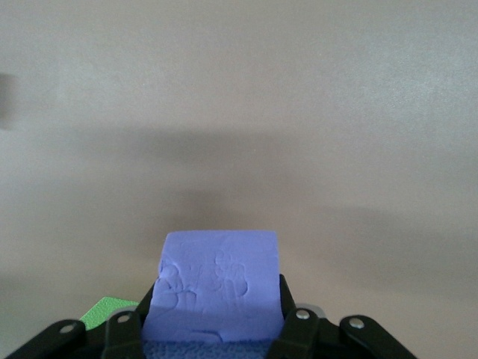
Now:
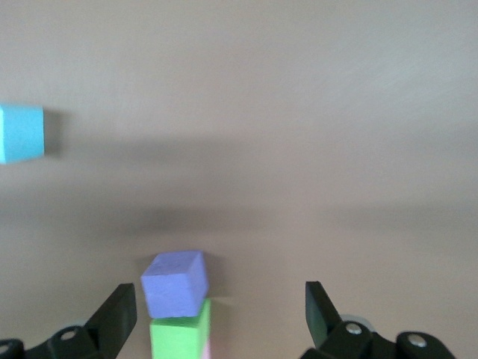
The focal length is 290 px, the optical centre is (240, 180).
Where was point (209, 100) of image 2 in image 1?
[156, 75]
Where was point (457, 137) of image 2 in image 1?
[454, 146]
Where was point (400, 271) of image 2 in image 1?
[369, 303]
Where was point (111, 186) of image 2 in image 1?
[47, 165]
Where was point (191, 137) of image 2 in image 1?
[134, 117]
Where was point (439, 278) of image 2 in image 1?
[416, 318]
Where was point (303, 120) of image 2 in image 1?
[263, 106]
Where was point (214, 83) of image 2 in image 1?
[162, 54]
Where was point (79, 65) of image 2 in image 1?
[15, 22]
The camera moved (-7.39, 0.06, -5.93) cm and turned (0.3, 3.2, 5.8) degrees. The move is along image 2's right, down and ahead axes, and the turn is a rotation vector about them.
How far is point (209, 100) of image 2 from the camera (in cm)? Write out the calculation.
Same point in image 1: (156, 75)
Lens distortion: small
Without the rotation = (156, 75) rotated by (-0.3, -3.2, -5.8) degrees = (128, 85)
Parallax in x = 128 - 209 = -81 px
Pixels from centre = 128 - 240 = -112 px
Depth = (focal length * move right - pixels from centre * move ahead) / parallax = (290 * (-7.39) - (-112) * (-5.93)) / (-81) = (-2143.1 - 664.16) / (-81) = -2807.26 / (-81) = 34.7 cm
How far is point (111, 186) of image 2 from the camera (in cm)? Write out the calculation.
Same point in image 1: (47, 165)
Lens distortion: small
Without the rotation = (47, 165) rotated by (-0.3, -3.2, -5.8) degrees = (22, 187)
Parallax in x = 22 - 111 = -89 px
Pixels from centre = 22 - 240 = -218 px
Depth = (focal length * move right - pixels from centre * move ahead) / parallax = (290 * (-7.39) - (-218) * (-5.93)) / (-89) = (-2143.1 - 1292.74) / (-89) = -3435.84 / (-89) = 38.6 cm
